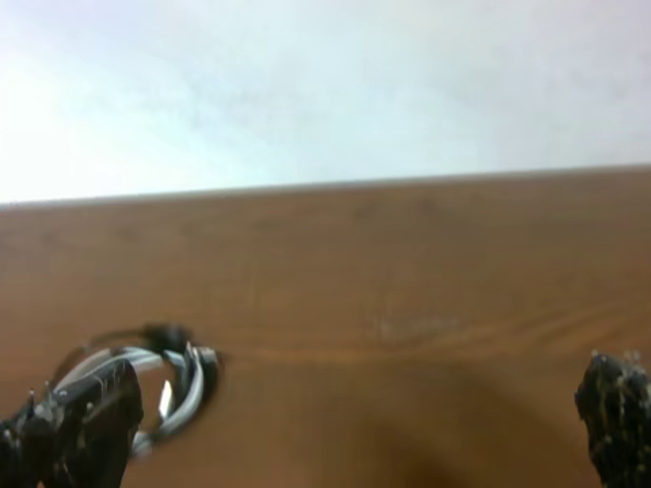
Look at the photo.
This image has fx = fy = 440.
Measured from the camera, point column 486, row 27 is 0.553 meters away.
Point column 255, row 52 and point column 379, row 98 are 0.176 meters apart.
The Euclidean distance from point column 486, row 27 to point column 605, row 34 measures 0.159 meters.
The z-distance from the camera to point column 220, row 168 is 0.684 meters.
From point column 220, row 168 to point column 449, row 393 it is 0.479 meters.
